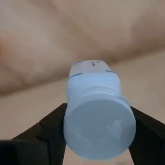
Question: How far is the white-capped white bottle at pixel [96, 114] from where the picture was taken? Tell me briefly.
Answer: Roughly 3.0 inches.

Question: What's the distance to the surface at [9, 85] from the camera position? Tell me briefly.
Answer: Roughly 10.6 inches from the viewpoint.

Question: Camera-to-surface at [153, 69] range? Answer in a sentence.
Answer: Its depth is about 8.5 inches.

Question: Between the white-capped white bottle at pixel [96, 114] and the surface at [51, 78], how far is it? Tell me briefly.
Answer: Roughly 7.9 inches in a straight line.

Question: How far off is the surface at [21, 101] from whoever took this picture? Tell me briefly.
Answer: 9.1 inches or so.

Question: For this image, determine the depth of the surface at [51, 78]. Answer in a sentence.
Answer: It's about 10.5 inches away.

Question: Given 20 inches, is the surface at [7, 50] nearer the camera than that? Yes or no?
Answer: yes

